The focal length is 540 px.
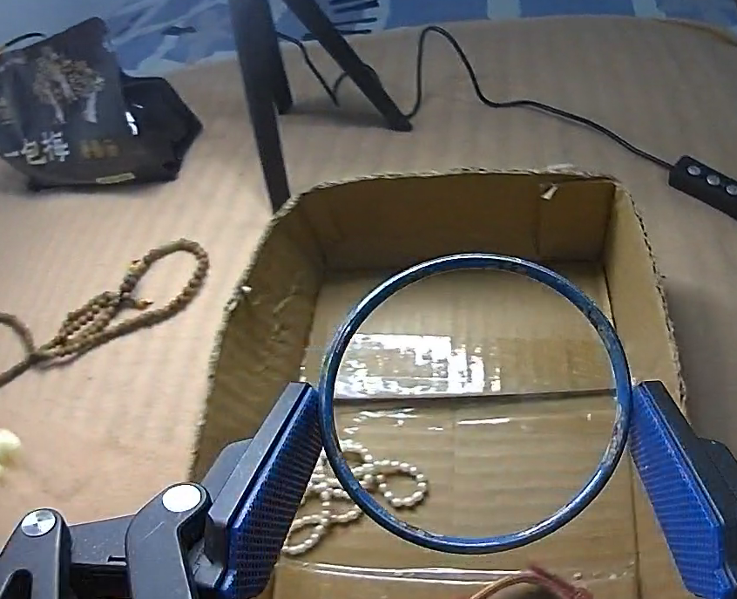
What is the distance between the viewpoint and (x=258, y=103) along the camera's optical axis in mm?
318

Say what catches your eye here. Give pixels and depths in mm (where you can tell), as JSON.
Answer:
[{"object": "box", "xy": [636, 288], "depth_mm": 206}, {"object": "blue bangle", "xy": [348, 324]}]

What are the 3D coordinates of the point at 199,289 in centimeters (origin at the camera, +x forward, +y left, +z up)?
(33.5, 11.0, 0.5)

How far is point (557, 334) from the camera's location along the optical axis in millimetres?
245

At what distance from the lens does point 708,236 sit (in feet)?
0.84

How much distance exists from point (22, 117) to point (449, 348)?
0.44 metres

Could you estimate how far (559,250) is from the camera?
0.856ft

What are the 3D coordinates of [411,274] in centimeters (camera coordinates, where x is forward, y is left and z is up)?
(13.2, -1.1, 0.6)

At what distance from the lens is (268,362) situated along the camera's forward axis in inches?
9.80

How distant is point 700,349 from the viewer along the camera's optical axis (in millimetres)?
225

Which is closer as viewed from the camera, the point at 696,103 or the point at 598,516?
the point at 598,516

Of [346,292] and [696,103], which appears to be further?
[696,103]

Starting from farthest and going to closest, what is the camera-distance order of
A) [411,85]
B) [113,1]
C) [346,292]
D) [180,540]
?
[113,1] > [411,85] > [346,292] > [180,540]

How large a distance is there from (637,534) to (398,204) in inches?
7.37

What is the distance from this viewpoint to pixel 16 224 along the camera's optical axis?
454mm

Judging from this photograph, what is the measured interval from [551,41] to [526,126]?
0.407ft

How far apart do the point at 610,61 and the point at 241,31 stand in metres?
0.29

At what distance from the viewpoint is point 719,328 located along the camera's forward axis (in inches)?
8.96
